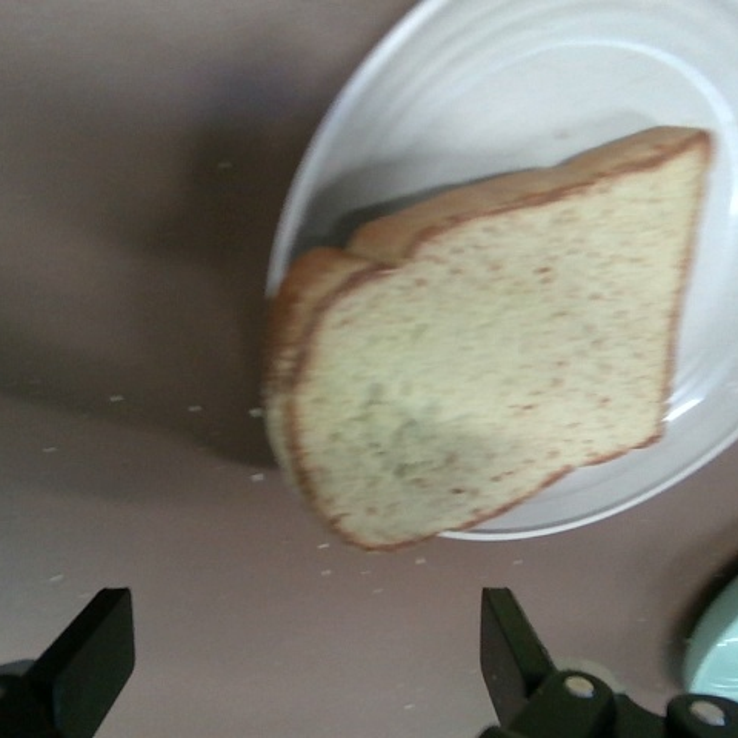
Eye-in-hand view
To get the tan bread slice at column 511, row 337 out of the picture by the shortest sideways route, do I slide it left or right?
right
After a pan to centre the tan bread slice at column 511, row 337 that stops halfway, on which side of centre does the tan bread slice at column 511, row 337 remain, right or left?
right
